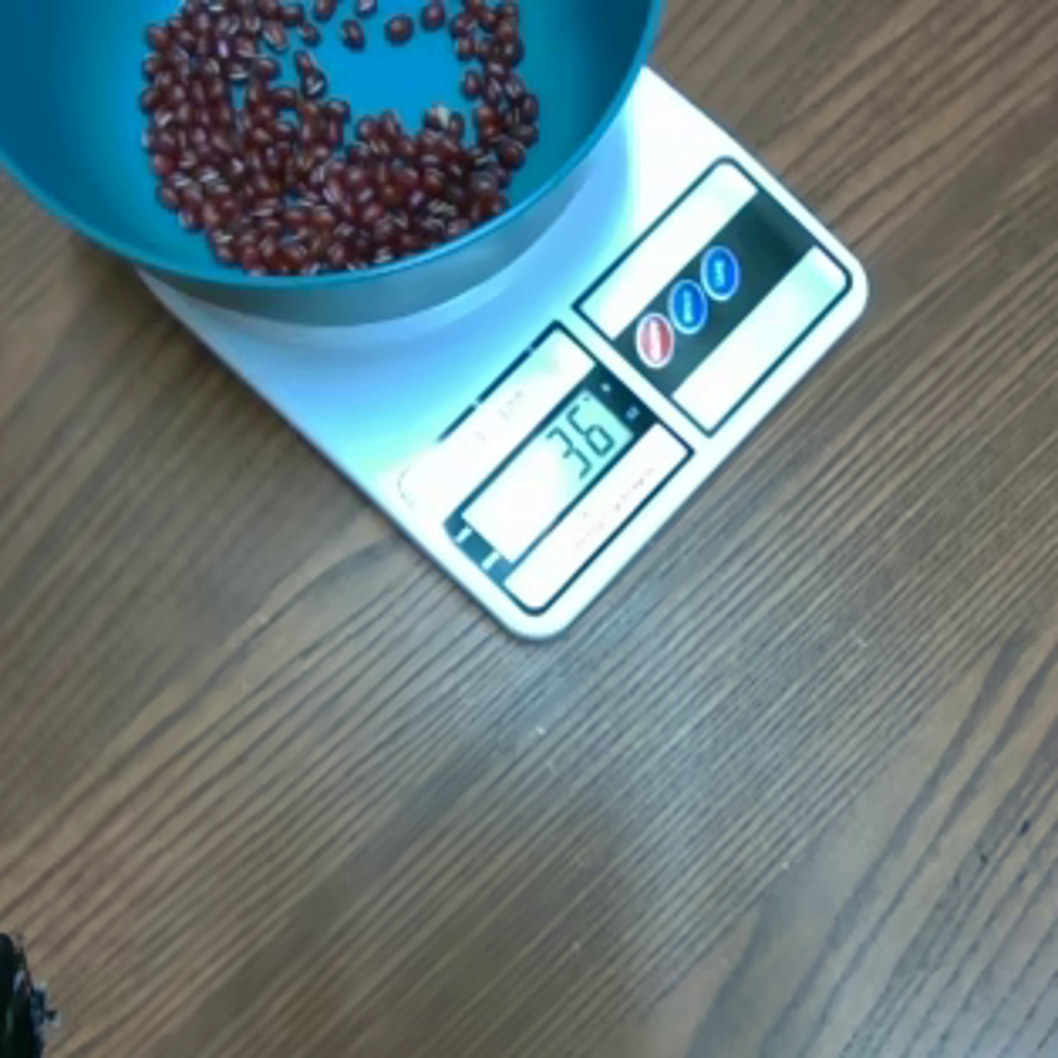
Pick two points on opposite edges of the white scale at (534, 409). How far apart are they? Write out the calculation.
Real size: about 15.0 cm
Edges: (342, 469), (688, 105)
Size in pixels = sqrt((688 - 342)^2 + (469 - 105)^2) = 502 px
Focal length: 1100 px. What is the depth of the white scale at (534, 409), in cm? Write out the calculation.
Distance from the camera = focal length * real size / size in pixels = 1100 * 15.0 / 502 = 32.9 cm
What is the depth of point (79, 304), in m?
0.335
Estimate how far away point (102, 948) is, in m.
0.306
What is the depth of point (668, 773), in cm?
31.7
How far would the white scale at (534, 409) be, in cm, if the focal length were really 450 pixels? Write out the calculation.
Distance from the camera = focal length * real size / size in pixels = 450 * 15.0 / 502 = 13.4 cm
